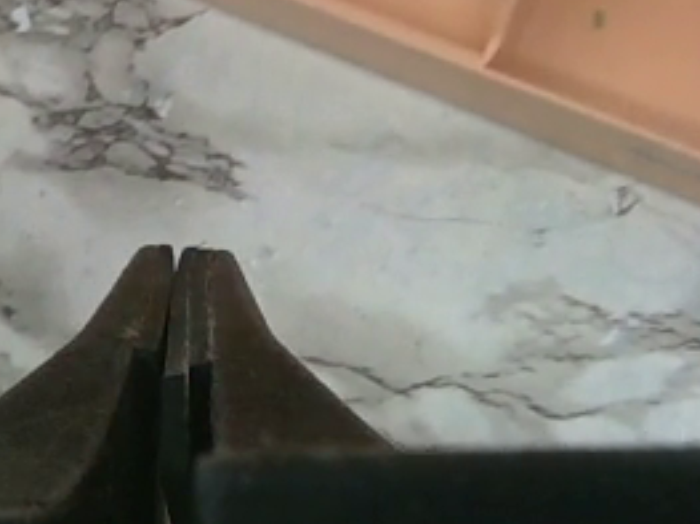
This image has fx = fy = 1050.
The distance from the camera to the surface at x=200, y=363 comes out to 9.9 cm.
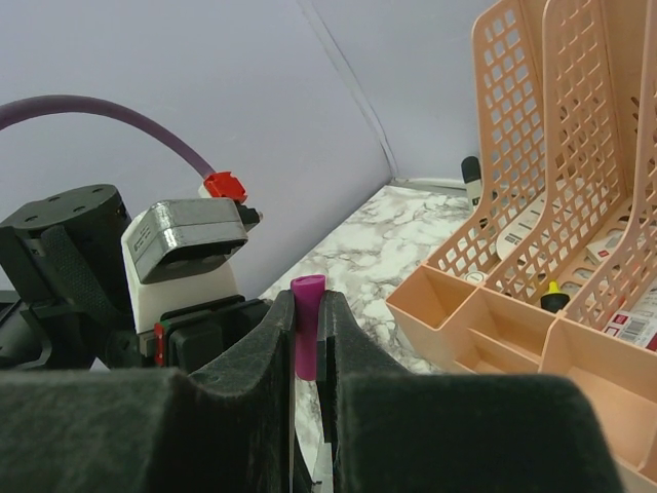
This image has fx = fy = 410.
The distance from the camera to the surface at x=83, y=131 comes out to 59.4 cm.
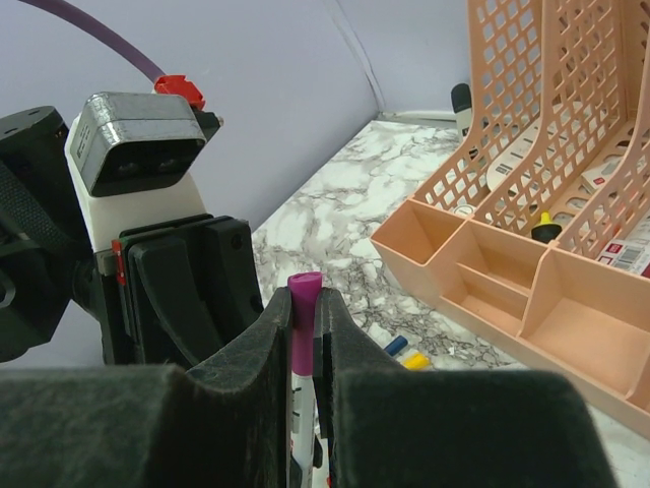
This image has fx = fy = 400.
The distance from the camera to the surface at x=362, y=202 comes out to 62.8 cm.
